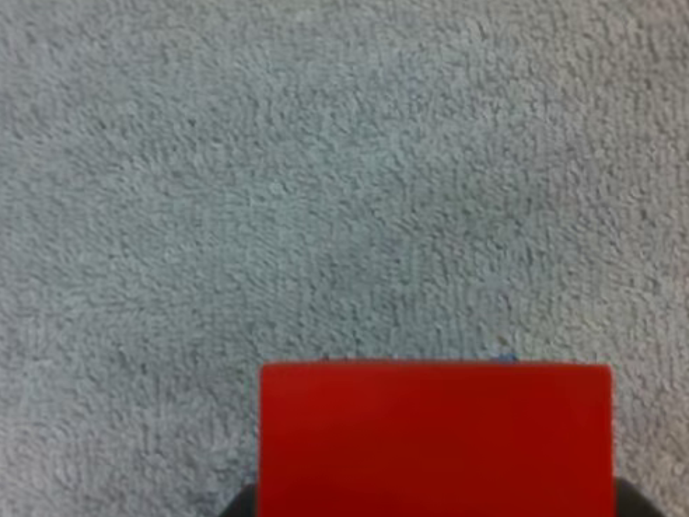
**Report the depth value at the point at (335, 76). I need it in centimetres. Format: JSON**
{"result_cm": 18.9}

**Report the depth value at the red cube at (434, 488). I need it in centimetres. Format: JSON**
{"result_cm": 8.9}

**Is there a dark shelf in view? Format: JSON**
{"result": false}

